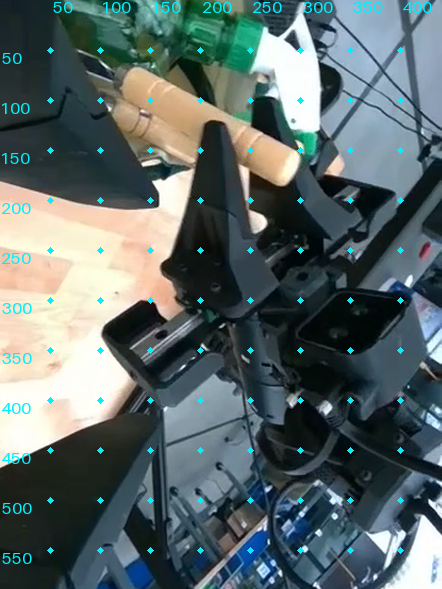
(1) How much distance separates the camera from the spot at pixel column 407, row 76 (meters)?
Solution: Approximately 2.51 metres.
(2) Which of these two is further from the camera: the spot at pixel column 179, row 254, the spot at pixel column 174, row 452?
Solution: The spot at pixel column 174, row 452.
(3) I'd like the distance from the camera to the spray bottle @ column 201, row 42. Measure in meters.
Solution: Approximately 0.22 metres.
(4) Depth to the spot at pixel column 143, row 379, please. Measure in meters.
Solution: Approximately 0.18 metres.
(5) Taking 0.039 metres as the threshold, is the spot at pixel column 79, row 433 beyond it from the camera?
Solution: Yes.
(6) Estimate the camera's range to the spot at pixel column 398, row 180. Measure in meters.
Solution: Approximately 3.65 metres.
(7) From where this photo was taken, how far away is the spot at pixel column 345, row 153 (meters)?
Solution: Approximately 2.59 metres.
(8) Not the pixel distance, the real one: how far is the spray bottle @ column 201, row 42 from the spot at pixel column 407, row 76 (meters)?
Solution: Approximately 2.90 metres.
